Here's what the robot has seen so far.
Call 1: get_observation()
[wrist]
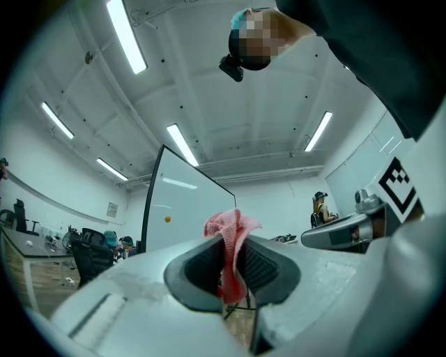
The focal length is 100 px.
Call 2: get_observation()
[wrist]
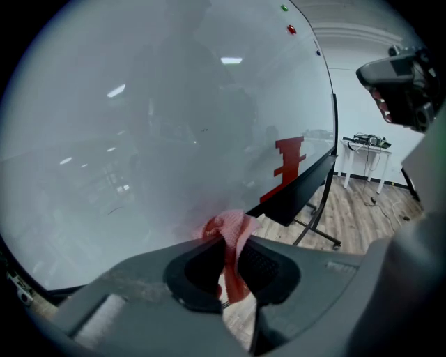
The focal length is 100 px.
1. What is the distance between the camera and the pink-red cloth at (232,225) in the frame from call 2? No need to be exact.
0.1 m
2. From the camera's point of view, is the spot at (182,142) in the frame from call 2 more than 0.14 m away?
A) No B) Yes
A
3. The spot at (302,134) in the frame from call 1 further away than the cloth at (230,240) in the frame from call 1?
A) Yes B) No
A
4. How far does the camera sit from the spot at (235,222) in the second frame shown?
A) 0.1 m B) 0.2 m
A
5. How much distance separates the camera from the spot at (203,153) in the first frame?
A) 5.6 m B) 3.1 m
B
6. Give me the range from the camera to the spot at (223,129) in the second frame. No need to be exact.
0.1 m
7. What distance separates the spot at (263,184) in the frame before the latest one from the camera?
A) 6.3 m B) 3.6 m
B
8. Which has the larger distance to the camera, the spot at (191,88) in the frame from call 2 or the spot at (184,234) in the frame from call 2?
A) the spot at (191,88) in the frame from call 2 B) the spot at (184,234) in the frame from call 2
B
